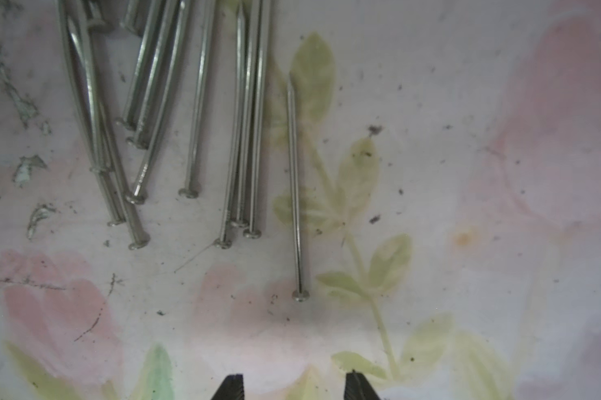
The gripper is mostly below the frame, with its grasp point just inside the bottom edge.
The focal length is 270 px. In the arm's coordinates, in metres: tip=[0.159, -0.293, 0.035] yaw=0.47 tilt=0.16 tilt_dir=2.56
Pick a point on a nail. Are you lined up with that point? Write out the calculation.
Nail: pixel (300, 295)
Spot straight below the gripper: (299, 336)
Error right in the picture ≈ 0.001 m
Error up in the picture ≈ 0.020 m
Picture right, in the arm's axes = (cos(yaw), sin(yaw)) = (cos(0.47), sin(0.47)) = (0.892, 0.453)
Picture up, in the arm's axes = (-sin(yaw), cos(yaw)) = (-0.453, 0.892)
Move = error right × picture right + error up × picture up = 0.001 × (0.892, 0.453) + 0.020 × (-0.453, 0.892) = (-0.008, 0.018) m
New position = tip + move = (0.159, -0.293) + (-0.008, 0.018) = (0.151, -0.275) m
Length of the move = √((-0.008)² + 0.018²) = 0.01970 m
Lined up (within 0.02 m)? 0.01970 < 0.02, so yes
